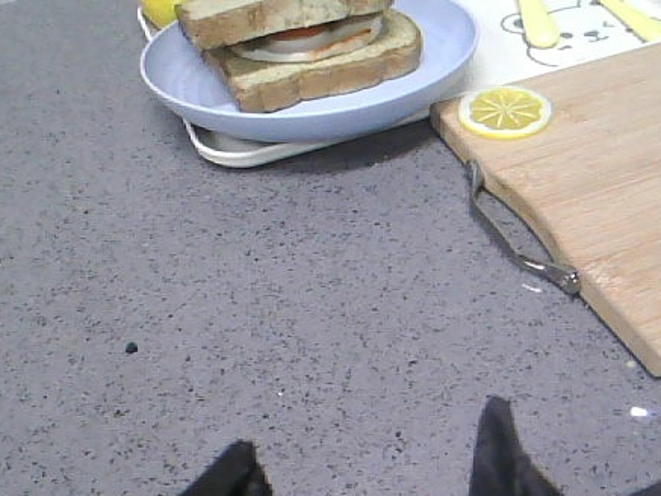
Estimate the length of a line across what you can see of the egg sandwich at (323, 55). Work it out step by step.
Actual span ≈ 14.8 cm
Edge pixels: (203, 55), (419, 55)
Span in pixels = 419 - 203 = 216 px
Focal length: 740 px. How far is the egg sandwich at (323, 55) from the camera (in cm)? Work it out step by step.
Depth = focal length · actual span / span in pixels = 740 · 14.8 / 216 = 50.7 cm
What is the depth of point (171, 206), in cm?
44.8
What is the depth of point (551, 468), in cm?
30.8
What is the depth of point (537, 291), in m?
0.379
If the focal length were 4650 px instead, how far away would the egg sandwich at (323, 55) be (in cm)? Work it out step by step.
Depth = focal length · actual span / span in pixels = 4650 · 14.8 / 216 = 318.6 cm
